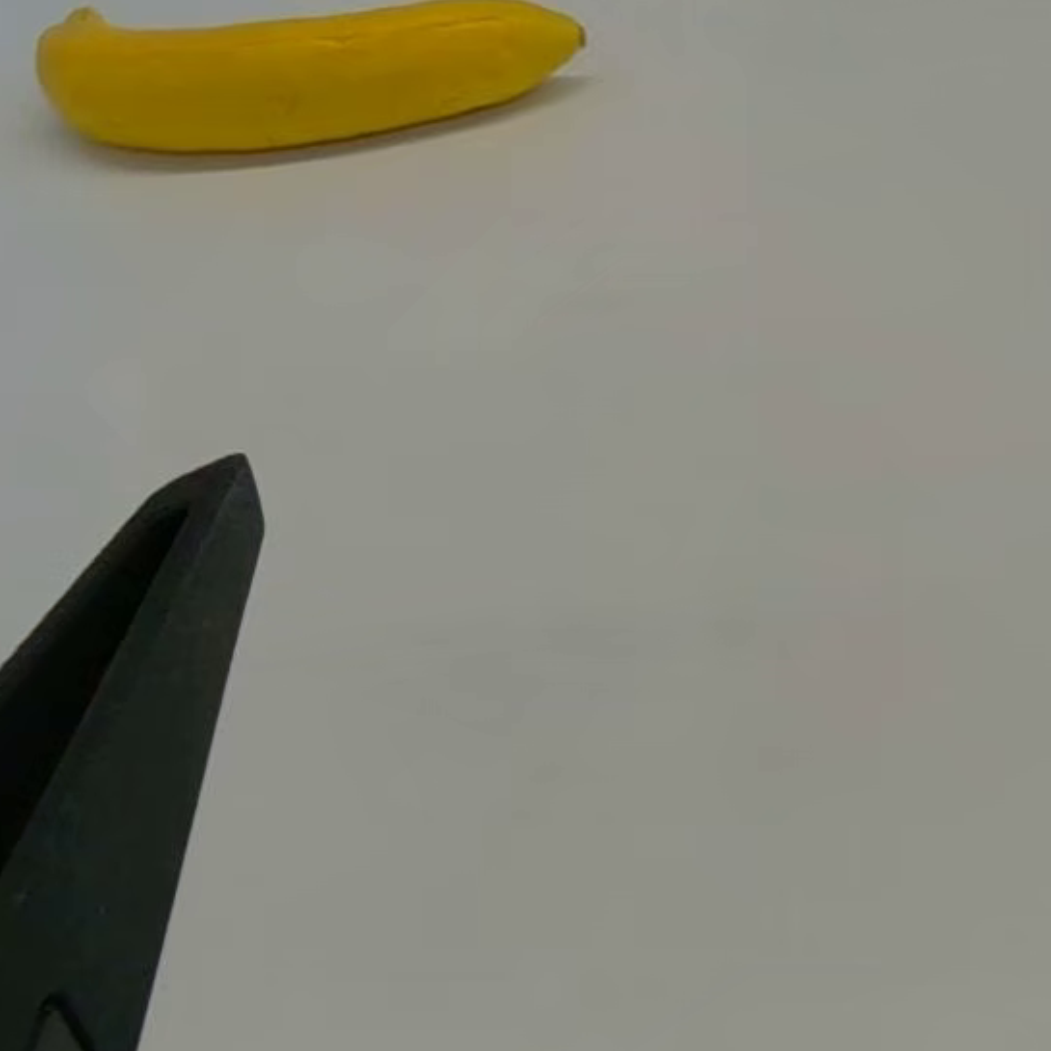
Ignore everything else; how wide is the yellow banana?
(A) 249 mm
(B) 38 mm
(C) 71 mm
(D) 133 mm
(B)
What does the yellow banana measure lengthwise?
(A) 168 mm
(B) 321 mm
(C) 612 mm
(A)
Need depth of the yellow banana from the camera.
(A) 385 mm
(B) 744 mm
(A)
